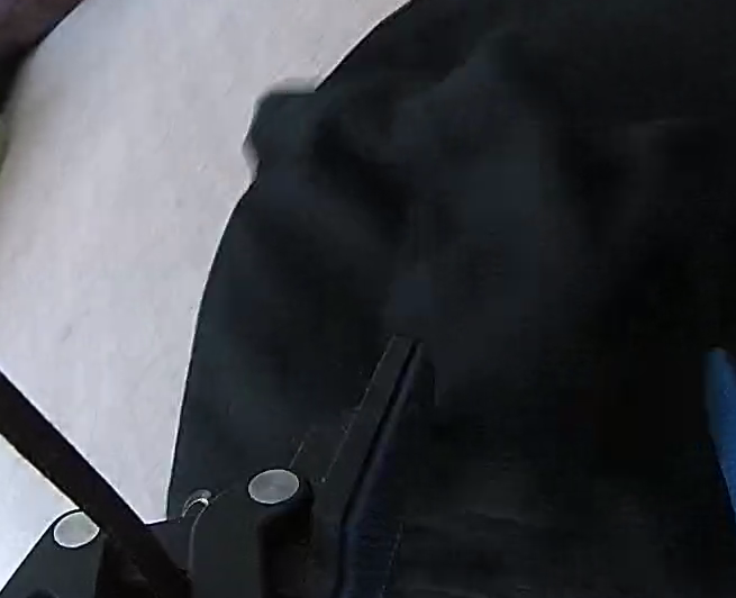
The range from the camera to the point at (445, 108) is 0.164 m.
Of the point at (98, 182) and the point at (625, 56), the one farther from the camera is the point at (98, 182).
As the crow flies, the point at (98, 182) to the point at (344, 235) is 0.283 m.
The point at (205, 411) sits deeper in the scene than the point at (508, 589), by 0.067 m.
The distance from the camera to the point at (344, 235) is 0.176 m.
